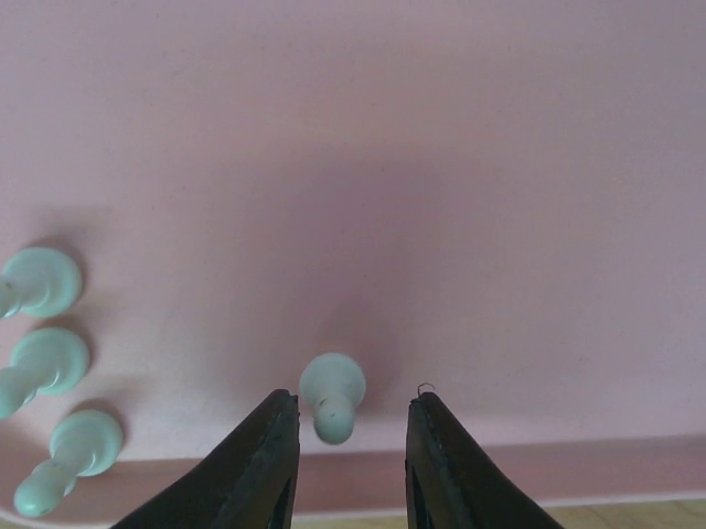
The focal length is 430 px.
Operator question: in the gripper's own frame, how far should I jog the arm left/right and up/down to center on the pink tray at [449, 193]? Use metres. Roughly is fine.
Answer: right: 0.02; up: 0.04
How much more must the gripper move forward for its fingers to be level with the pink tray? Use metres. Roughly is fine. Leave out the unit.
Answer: 0.03
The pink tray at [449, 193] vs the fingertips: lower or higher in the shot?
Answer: higher
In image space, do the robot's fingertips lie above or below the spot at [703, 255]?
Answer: below
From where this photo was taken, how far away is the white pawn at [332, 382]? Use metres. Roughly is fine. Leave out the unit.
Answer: 0.10
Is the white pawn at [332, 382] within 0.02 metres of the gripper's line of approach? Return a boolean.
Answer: true
